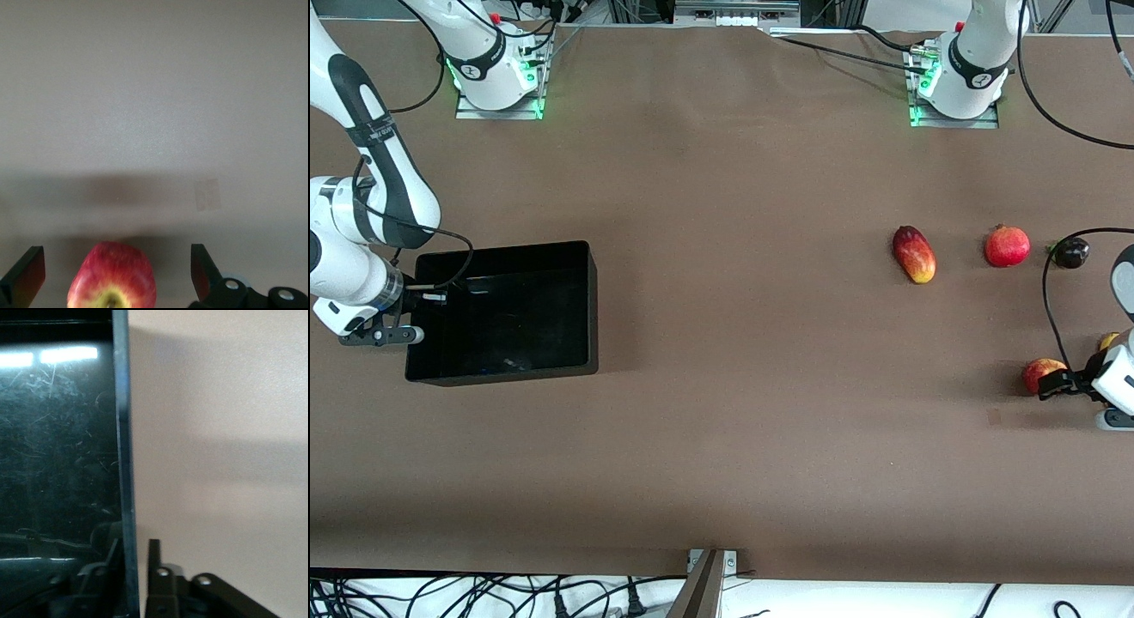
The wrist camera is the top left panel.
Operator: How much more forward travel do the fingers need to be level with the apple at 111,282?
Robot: 0.6 centimetres
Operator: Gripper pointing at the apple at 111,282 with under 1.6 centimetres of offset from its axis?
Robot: no
